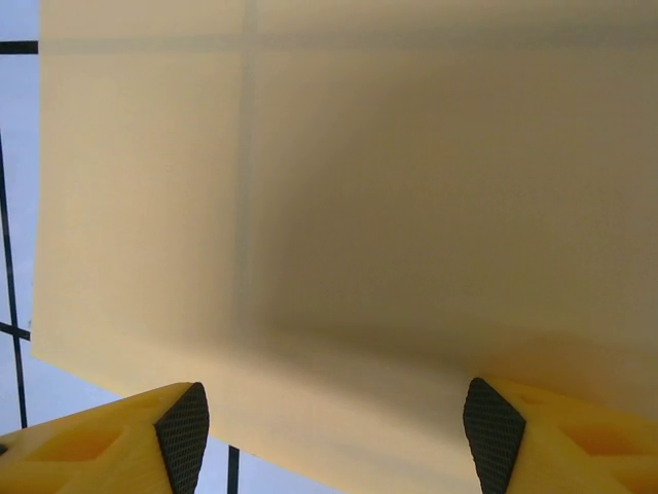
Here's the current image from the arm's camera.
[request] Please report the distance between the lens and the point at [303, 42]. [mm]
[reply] The point at [303, 42] sits about 93mm away.
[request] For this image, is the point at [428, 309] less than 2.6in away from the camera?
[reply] No
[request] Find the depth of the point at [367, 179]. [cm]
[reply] Roughly 9.3cm from the viewpoint.
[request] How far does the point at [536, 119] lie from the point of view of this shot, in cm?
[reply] Its depth is about 7.8cm.
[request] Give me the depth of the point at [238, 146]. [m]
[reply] Depth: 0.104m.
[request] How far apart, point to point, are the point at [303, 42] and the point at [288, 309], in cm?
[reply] It's about 6.5cm.
